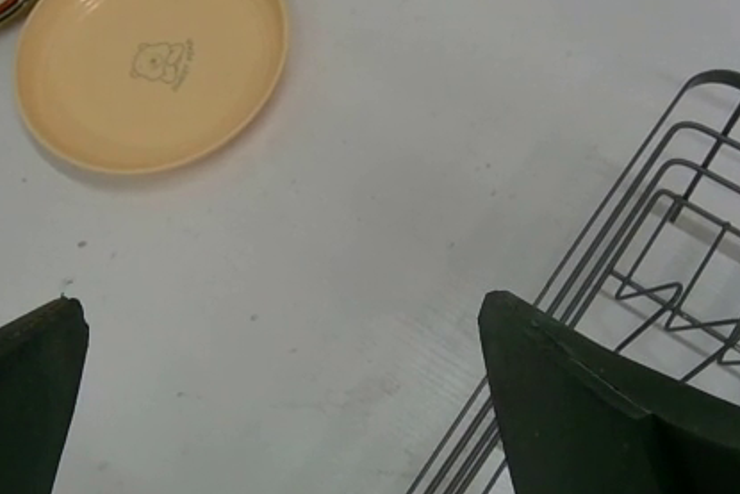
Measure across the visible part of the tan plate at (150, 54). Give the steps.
Actual span ≈ 19.5 cm
Edge pixels: (18, 54), (284, 54)
Span in the image = 284 - 18 = 266 px
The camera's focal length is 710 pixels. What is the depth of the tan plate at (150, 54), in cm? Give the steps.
Distance = focal length * actual span / span in the image = 710 * 19.5 / 266 = 52.0 cm
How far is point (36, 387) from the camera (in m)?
0.122
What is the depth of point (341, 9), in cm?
51.8
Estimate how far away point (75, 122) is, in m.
0.502
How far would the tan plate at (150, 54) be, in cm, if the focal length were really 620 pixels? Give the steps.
Distance = focal length * actual span / span in the image = 620 * 19.5 / 266 = 45.5 cm
